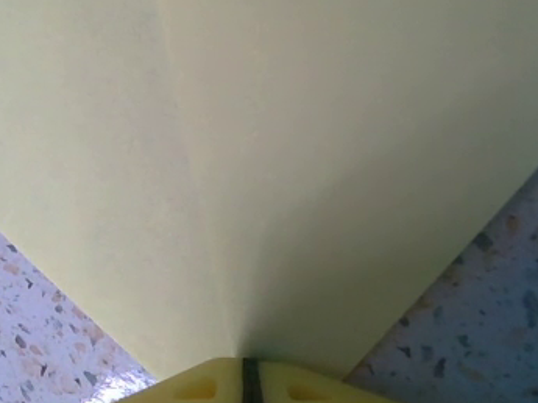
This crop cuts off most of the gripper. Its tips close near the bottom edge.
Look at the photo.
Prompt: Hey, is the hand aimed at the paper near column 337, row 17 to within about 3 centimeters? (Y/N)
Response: N

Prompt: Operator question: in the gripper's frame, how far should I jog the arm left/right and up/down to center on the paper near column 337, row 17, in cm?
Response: right: 1.0 centimeters, up: 5.5 centimeters

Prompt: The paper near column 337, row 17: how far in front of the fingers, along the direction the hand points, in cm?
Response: 0.6 centimeters

